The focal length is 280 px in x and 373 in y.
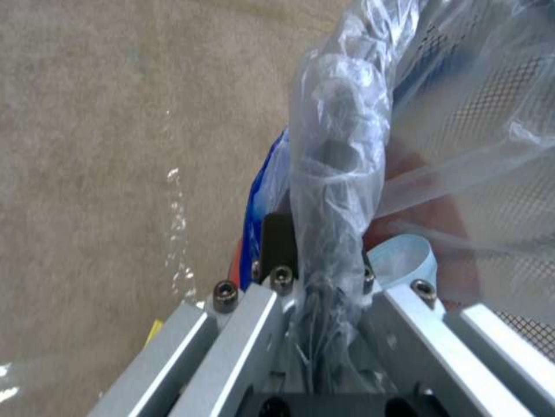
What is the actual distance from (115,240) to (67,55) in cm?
30.5

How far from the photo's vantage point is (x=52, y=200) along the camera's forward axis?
0.429m

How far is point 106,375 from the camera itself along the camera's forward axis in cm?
37.6

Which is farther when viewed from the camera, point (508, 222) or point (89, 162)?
point (89, 162)

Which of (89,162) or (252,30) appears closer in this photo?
(89,162)

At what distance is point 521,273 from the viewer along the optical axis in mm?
195

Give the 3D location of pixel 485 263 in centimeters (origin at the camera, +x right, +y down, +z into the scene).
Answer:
(15.5, 3.2, 20.9)

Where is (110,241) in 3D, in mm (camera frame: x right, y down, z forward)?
(-260, 40, 439)

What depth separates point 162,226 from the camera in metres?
0.477

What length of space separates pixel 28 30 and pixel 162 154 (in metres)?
0.299

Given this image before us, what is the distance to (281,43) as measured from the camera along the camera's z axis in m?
0.791

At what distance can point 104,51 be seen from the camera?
56.4cm

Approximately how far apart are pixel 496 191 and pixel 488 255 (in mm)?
38

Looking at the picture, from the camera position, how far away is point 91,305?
39.8 centimetres

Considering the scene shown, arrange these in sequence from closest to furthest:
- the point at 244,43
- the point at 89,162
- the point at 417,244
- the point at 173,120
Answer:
the point at 417,244 → the point at 89,162 → the point at 173,120 → the point at 244,43

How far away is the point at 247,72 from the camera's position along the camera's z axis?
69.3 cm

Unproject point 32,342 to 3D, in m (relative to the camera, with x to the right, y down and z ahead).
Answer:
(-0.316, 0.131, 0.361)

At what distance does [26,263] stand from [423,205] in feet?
1.626

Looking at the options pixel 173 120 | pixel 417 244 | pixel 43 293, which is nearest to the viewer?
pixel 417 244

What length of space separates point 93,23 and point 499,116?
0.702 m

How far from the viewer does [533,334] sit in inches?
7.45

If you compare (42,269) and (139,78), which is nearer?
(42,269)

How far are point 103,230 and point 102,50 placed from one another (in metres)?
0.302
